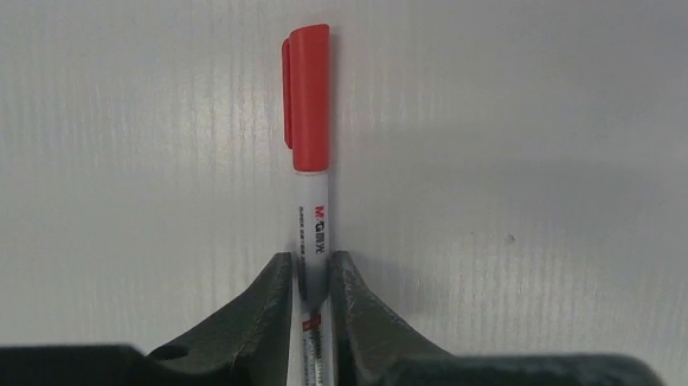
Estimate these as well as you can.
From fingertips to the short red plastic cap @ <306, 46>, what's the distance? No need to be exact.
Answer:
Around 7 centimetres, I'd say.
